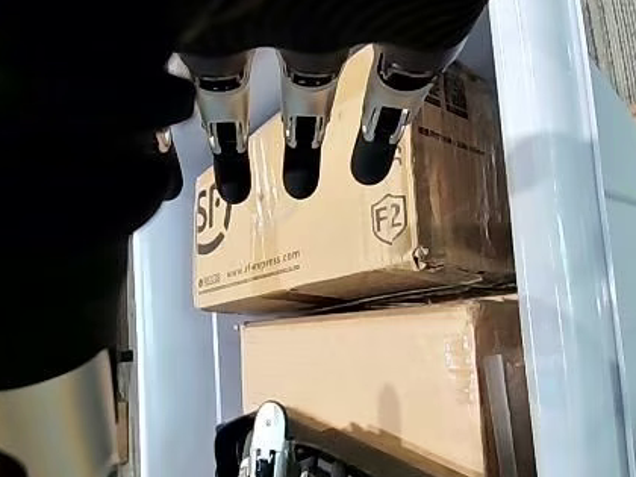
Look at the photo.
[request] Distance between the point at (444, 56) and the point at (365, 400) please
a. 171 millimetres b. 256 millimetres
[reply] b.
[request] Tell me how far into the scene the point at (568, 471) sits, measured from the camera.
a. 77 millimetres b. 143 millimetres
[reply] b.
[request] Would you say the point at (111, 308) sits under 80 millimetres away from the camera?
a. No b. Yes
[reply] b.
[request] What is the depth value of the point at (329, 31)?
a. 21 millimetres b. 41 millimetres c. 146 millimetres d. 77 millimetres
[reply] d.
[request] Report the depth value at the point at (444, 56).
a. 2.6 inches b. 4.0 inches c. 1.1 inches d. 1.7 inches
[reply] b.
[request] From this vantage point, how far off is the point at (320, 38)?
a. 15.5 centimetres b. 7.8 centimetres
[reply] b.
